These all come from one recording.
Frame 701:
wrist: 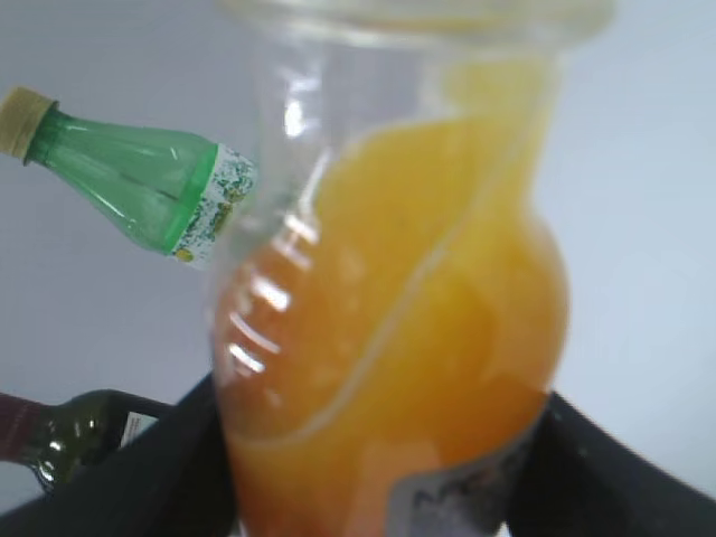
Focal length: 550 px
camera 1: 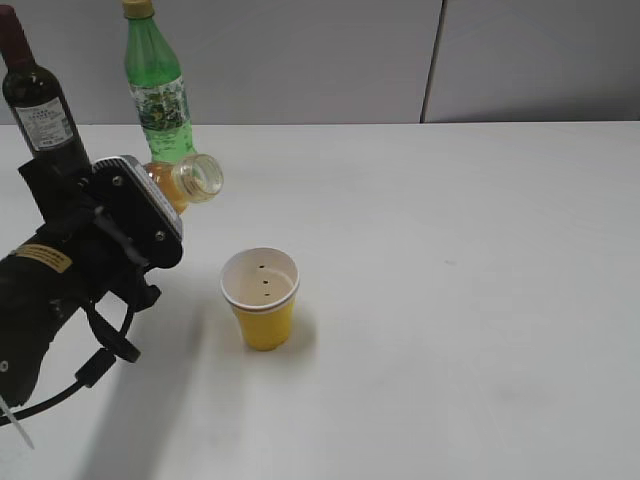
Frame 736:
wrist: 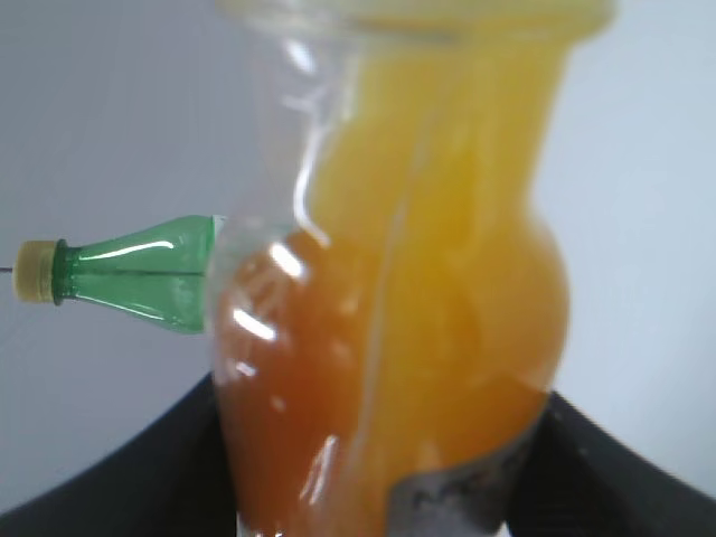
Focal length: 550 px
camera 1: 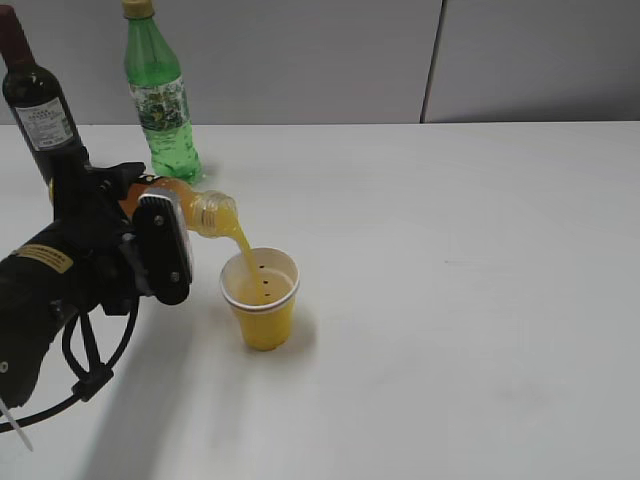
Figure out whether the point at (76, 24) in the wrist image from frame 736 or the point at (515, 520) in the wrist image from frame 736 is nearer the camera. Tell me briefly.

The point at (515, 520) in the wrist image from frame 736 is the nearer one.

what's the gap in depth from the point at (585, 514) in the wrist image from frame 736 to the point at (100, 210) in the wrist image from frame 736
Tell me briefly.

About 30 centimetres further away.

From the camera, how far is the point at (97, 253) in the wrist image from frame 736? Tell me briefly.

26 centimetres, roughly.

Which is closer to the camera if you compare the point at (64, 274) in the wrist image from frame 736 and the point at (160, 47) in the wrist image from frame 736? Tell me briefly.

That would be the point at (64, 274) in the wrist image from frame 736.

